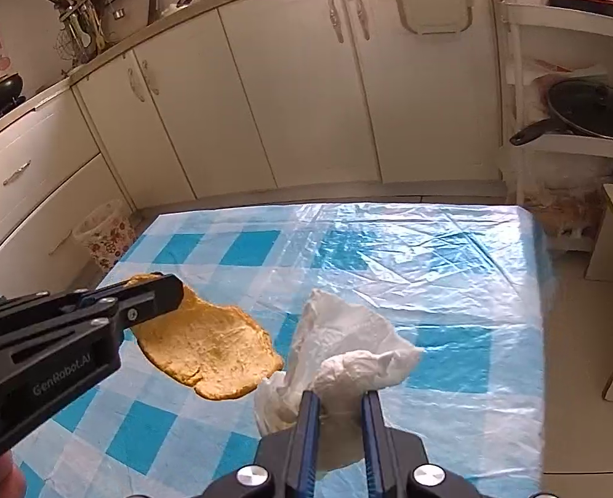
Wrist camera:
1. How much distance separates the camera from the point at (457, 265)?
Roughly 30.5 centimeters.
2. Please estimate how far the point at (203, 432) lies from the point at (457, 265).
Roughly 24.6 centimeters.
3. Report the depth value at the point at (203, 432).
Roughly 24.5 centimeters.
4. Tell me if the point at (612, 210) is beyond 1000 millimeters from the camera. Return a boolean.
False
